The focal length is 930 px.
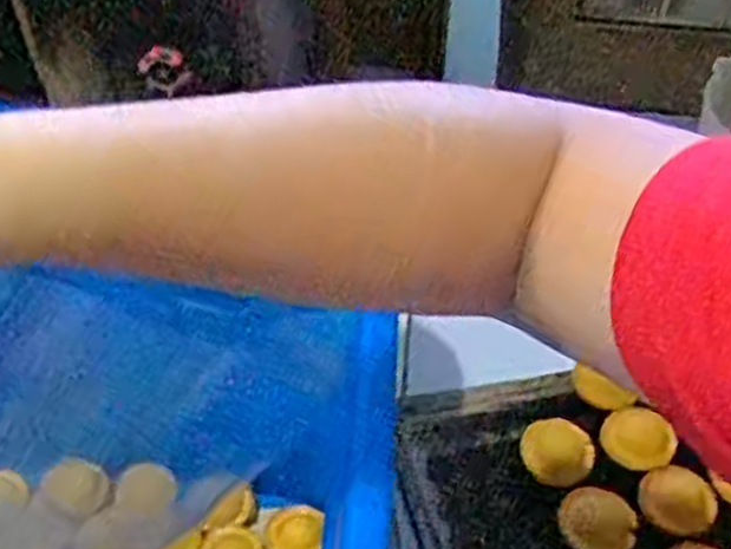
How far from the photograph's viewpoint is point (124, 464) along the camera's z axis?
93.4cm

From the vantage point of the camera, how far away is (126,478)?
0.938 meters

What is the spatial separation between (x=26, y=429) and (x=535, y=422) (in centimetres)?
49.6

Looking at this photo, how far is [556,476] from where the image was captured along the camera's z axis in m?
0.783

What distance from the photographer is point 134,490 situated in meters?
0.942

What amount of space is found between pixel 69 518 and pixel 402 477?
14.27 inches

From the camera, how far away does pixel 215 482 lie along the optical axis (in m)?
0.946

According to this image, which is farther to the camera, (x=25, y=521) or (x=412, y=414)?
(x=25, y=521)

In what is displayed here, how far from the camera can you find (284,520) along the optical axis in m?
0.924

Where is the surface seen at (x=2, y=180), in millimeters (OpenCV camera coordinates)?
(-121, -31, 318)

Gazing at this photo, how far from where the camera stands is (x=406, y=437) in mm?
812

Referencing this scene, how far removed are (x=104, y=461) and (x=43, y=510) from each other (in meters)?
0.076

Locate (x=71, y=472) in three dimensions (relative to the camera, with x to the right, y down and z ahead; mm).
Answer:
(-294, 199, 931)

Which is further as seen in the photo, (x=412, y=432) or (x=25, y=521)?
(x=25, y=521)

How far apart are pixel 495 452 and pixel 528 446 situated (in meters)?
0.033

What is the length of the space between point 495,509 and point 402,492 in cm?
8.1

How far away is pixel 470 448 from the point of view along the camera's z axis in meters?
0.810

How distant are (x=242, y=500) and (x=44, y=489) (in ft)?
0.647

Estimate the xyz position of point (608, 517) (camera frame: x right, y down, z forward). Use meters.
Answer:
(0.204, 0.204, 0.759)

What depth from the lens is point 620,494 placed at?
30.26 inches
